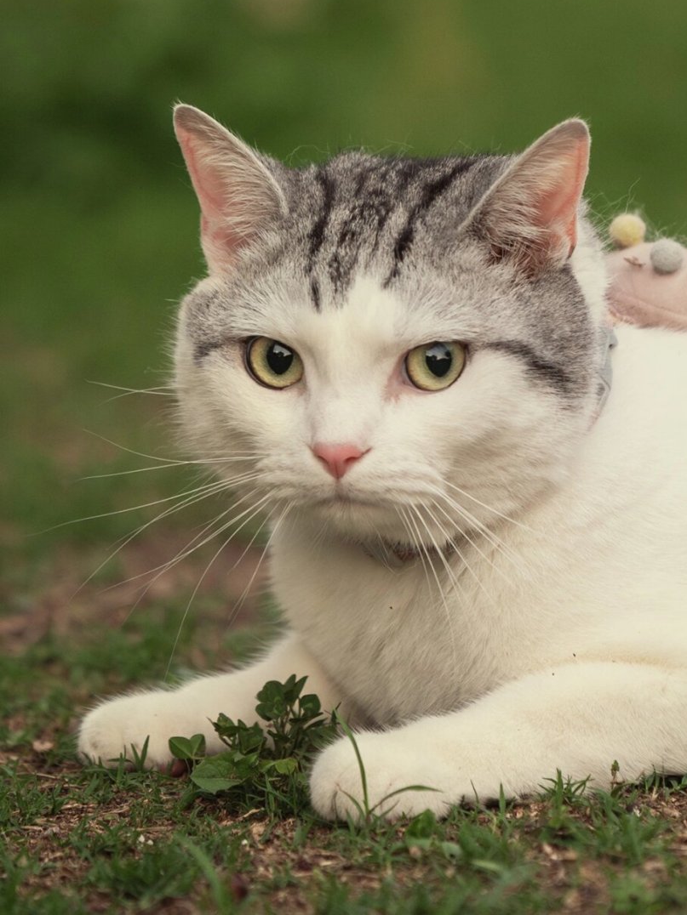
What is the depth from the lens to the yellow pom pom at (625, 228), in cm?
315.2
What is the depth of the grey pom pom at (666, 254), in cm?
305.3
